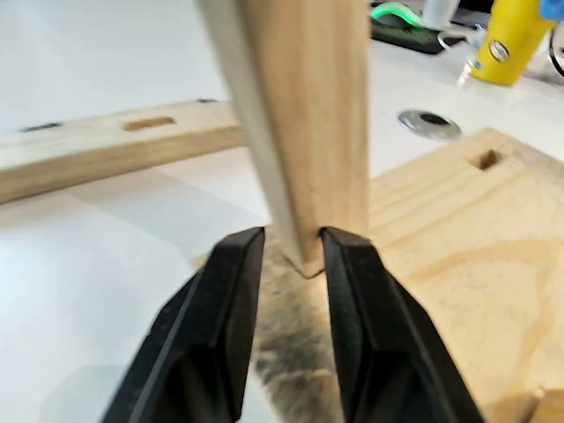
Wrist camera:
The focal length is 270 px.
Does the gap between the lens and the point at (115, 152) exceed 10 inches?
No
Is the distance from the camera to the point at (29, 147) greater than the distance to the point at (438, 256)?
Yes
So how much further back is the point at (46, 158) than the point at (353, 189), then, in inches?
2.1 inches
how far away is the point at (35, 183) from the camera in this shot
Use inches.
6.4 inches
